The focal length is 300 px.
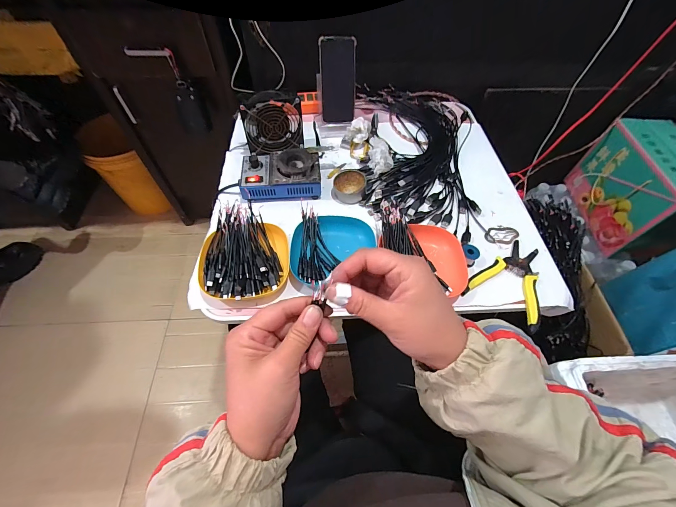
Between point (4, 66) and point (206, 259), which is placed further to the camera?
point (4, 66)

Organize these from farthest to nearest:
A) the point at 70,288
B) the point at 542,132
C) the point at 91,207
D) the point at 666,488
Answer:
the point at 91,207, the point at 70,288, the point at 542,132, the point at 666,488

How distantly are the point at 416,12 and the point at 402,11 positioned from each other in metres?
0.04

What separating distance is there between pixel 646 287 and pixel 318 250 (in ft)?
2.42

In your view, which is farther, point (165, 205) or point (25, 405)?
point (165, 205)

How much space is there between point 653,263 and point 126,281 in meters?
1.47

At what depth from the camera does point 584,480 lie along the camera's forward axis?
24.5 cm

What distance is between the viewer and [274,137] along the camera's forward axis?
62.9 centimetres

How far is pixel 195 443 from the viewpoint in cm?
23.5

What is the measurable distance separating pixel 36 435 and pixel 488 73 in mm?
1534

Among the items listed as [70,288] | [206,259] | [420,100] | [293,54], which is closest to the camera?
[206,259]

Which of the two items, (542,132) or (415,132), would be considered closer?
(415,132)

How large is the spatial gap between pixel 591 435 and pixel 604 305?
2.182ft

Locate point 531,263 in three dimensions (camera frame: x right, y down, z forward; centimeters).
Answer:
(32.8, 1.7, 51.5)

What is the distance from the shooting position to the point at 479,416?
22.7 centimetres

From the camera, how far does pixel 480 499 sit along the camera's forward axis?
0.24 m

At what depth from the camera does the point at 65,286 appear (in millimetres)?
1041

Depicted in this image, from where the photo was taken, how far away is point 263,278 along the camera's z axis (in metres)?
0.47

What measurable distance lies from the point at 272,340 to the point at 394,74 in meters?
0.80

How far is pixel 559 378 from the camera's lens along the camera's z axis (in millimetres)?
502

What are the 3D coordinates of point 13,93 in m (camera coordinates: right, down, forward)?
(-0.793, -0.391, 0.741)

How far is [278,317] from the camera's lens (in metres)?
0.25

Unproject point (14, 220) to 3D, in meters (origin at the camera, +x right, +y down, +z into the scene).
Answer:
(-1.013, -0.102, 0.949)
